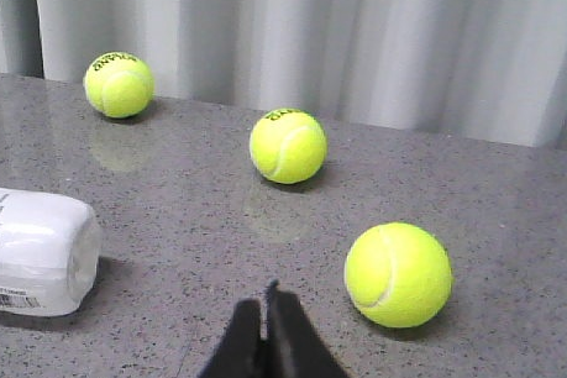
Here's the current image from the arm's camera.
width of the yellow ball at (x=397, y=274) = 6.6 cm
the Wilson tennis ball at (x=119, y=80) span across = 6.7 cm
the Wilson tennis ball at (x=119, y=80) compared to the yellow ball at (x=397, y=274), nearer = The yellow ball
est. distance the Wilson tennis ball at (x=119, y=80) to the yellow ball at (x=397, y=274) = 35.3 cm
